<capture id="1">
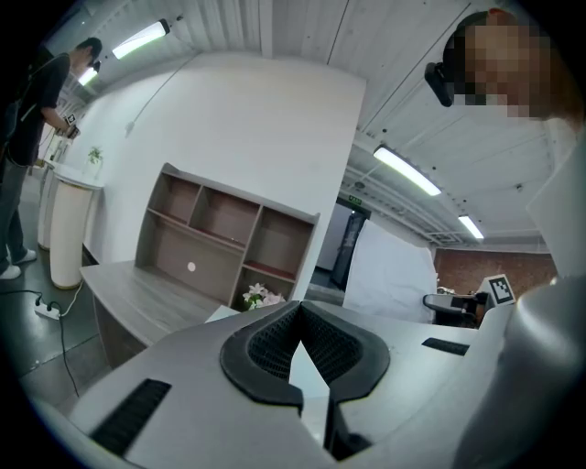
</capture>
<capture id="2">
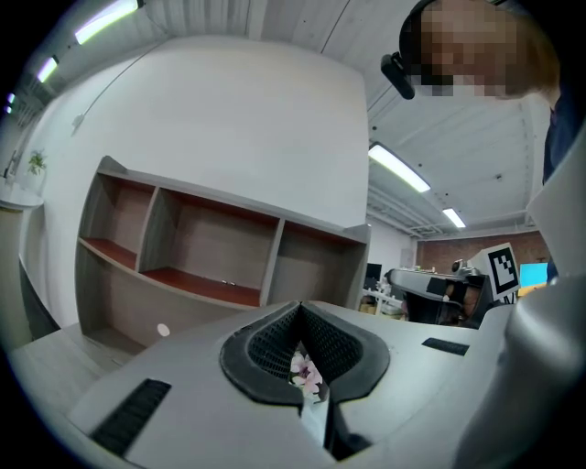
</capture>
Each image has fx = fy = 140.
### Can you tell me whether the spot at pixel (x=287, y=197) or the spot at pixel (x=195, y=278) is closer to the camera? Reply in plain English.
The nearer one is the spot at pixel (x=195, y=278).

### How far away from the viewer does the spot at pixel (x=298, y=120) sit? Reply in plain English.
Somewhere near 0.502 m.

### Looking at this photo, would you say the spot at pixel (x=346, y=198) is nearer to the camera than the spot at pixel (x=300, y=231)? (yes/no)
No

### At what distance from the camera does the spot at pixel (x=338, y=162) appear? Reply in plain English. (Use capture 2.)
I'd estimate 0.533 m.

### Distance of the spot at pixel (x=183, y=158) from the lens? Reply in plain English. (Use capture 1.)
It's about 0.673 m away.

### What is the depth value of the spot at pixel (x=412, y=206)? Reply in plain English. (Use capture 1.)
Around 2.648 m.

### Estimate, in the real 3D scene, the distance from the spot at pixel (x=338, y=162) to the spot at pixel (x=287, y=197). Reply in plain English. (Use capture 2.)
I'd say 0.283 m.

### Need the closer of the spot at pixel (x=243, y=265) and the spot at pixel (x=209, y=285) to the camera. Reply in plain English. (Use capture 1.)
The spot at pixel (x=243, y=265) sits closer.

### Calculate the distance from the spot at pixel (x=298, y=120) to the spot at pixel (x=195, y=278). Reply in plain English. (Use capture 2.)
Straight line: 0.708 m.

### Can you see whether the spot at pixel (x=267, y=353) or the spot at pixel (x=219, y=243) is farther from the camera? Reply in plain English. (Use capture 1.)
The spot at pixel (x=219, y=243) is further away.

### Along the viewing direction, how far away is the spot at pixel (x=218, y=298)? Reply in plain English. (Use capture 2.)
It's roughly 0.264 m from the lens.

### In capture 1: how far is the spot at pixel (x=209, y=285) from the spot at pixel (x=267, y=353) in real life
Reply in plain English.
Roughly 0.792 m.

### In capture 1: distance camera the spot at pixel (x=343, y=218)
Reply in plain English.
Roughly 4.074 m.

